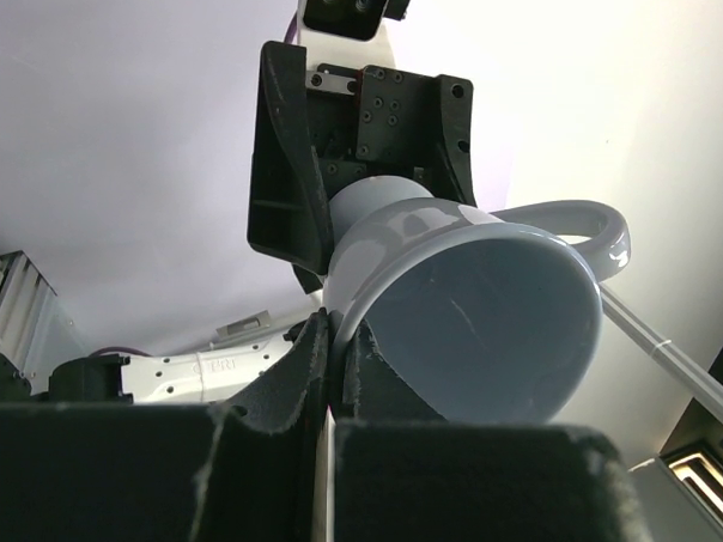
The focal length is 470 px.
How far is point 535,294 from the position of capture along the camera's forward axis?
15.8 cm

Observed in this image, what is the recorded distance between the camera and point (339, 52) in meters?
0.257

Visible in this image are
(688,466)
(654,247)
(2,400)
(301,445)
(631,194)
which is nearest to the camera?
(301,445)

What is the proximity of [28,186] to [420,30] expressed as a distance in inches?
23.46

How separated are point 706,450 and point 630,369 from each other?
1.463m

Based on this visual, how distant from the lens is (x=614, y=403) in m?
1.956

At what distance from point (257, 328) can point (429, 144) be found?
0.724 meters

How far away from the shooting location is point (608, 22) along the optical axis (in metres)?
0.823

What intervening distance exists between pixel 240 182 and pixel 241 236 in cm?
10.2

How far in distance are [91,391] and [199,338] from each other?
0.421 m

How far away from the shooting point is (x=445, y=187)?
237mm

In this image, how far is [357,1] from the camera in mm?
243

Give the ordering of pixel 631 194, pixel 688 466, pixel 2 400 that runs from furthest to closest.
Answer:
pixel 688 466 → pixel 631 194 → pixel 2 400

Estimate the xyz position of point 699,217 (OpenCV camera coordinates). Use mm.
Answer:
(1012, -161, 1381)

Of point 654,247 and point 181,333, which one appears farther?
point 654,247

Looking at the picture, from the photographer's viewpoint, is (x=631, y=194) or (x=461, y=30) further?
(x=631, y=194)

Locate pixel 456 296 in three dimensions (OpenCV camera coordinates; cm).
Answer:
(3.6, 0.9, 17.5)

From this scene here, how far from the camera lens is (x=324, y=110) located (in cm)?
25.5

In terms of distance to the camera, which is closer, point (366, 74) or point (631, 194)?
point (366, 74)

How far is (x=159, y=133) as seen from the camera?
25.45 inches

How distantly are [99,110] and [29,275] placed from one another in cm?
27.1

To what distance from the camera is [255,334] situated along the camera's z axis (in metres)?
0.908

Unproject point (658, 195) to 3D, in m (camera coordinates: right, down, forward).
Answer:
(0.792, -0.201, 1.232)
